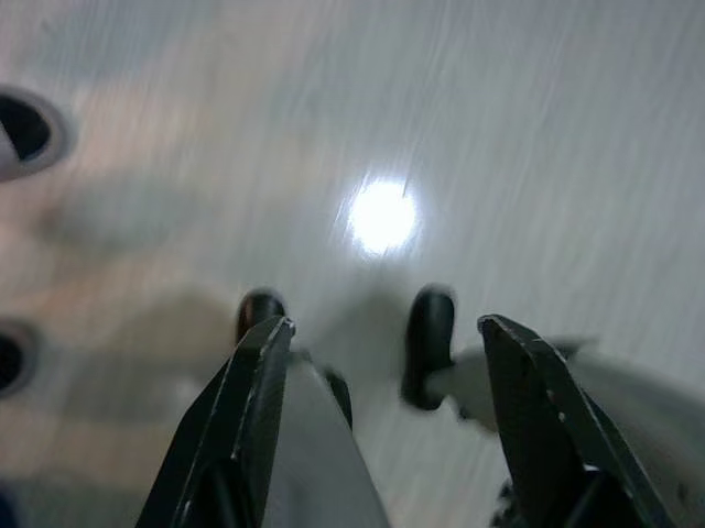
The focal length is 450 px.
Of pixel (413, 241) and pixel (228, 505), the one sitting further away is pixel (413, 241).
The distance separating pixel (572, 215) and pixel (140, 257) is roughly 62.0 cm.
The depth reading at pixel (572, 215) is 68.8 cm.
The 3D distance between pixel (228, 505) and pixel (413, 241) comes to 58.9 cm.
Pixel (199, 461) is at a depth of 6.7 cm.
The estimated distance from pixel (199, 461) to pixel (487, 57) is 69.0 cm.
